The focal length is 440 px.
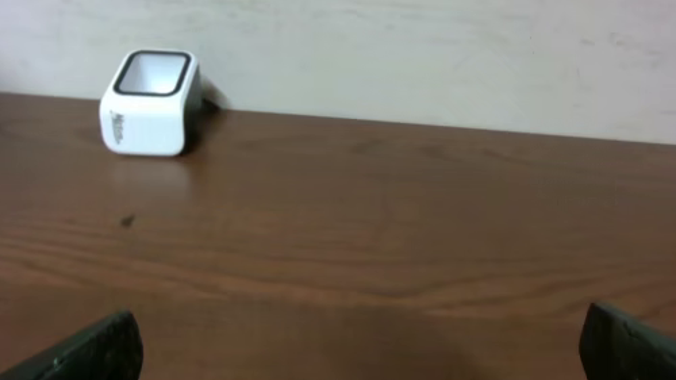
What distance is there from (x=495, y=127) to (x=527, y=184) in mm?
146

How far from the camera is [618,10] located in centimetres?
51.5

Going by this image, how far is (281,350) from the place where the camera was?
0.286 meters

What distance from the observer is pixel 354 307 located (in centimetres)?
32.1

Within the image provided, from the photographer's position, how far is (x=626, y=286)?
0.351 m

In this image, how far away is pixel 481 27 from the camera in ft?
1.765

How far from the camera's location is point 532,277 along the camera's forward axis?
35.6 cm

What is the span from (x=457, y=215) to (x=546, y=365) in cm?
17.2

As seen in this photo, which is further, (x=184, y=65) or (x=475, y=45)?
(x=475, y=45)

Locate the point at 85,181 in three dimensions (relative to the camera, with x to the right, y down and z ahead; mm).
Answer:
(-251, -8, 445)

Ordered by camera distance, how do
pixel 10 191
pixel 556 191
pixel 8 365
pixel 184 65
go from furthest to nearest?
pixel 184 65, pixel 556 191, pixel 10 191, pixel 8 365

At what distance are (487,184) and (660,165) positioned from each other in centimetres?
26.0

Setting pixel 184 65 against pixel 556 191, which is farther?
pixel 184 65

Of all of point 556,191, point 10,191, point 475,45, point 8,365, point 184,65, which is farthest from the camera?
point 475,45

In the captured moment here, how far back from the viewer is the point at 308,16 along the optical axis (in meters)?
0.547

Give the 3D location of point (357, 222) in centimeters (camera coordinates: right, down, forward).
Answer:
(1.9, 3.0, 40.9)

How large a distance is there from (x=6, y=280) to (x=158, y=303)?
11.8 cm

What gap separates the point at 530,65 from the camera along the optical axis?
0.557 meters

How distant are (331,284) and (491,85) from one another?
0.380 meters

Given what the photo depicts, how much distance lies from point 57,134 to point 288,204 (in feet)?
1.032

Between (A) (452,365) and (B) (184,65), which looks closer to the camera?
(A) (452,365)

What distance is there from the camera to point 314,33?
557 millimetres

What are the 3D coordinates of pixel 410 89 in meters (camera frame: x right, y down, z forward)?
(0.098, -0.135, 0.586)
